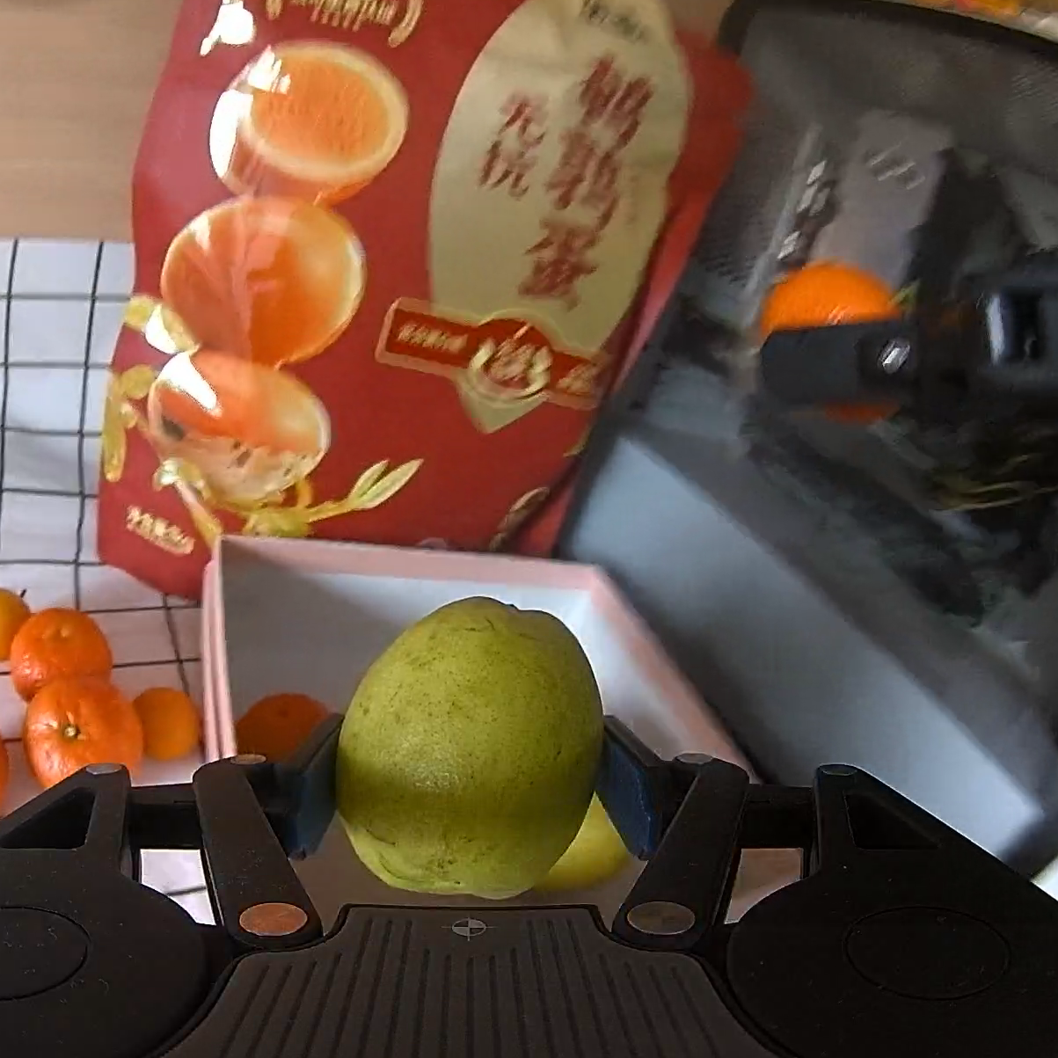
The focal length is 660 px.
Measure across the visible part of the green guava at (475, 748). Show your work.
Physical size ≈ 4.8 cm
Edges: (342, 727), (597, 767)
Apparent size = √((597 - 342)² + (767 - 727)²) = 258 px
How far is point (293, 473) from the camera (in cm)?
28.2
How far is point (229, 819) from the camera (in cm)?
7.8
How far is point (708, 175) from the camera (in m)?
0.277
